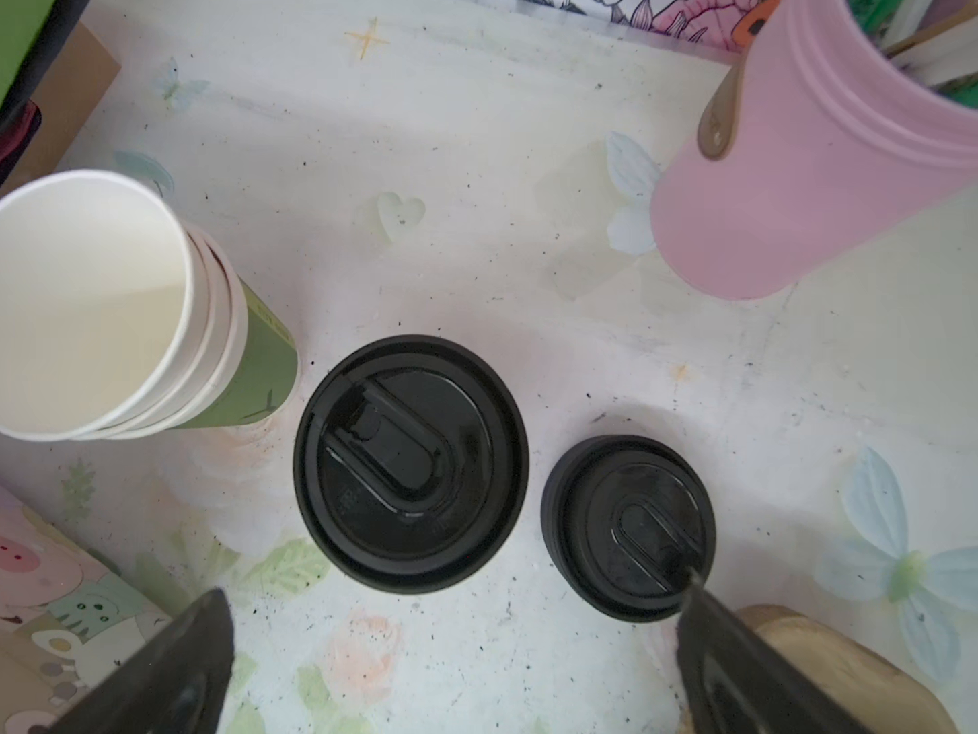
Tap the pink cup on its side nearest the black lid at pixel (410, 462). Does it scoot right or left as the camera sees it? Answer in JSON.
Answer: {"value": "right"}
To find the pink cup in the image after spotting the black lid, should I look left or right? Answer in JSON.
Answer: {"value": "right"}
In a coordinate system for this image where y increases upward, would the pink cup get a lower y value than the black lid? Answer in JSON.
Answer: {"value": "no"}
